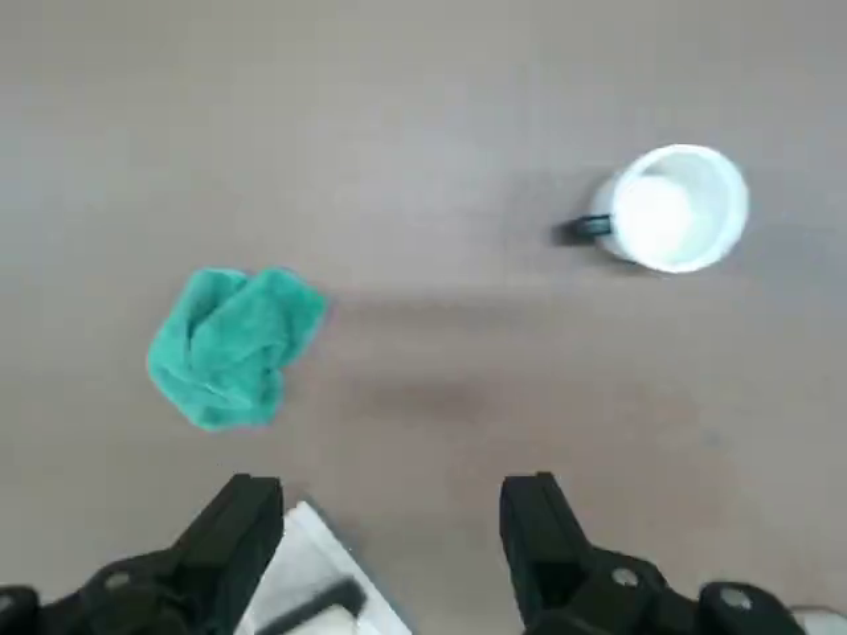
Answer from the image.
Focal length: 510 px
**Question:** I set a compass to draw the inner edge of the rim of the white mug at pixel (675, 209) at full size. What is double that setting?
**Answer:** 8.6 centimetres

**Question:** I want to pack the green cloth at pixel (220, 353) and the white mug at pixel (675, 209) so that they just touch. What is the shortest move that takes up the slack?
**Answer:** 23.1 centimetres

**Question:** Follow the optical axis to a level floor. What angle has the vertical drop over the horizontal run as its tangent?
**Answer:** 80°

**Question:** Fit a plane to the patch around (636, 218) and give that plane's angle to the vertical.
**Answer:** 87°

